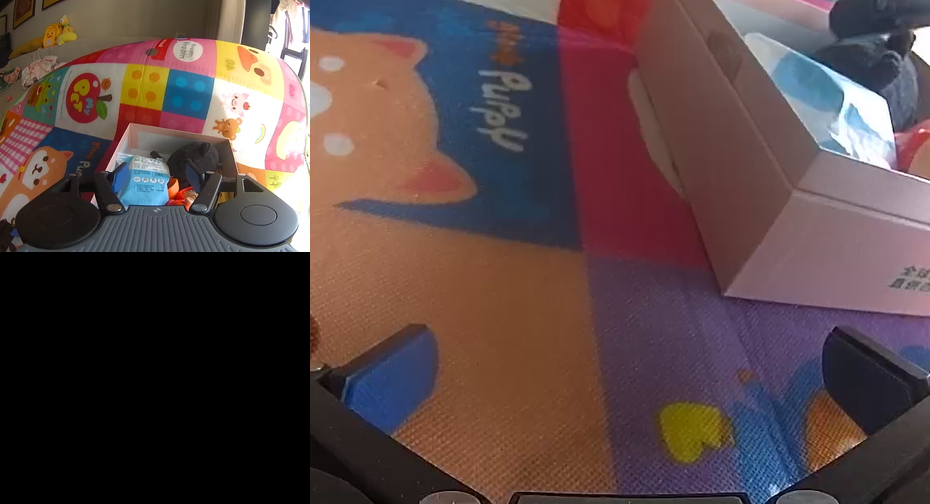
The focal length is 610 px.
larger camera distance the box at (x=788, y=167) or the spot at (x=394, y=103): spot at (x=394, y=103)
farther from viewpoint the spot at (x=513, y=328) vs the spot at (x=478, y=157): spot at (x=478, y=157)
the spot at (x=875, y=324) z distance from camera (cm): 24.8
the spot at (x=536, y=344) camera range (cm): 18.0
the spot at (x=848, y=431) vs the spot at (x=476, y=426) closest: spot at (x=476, y=426)
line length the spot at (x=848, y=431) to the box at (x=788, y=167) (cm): 9.6
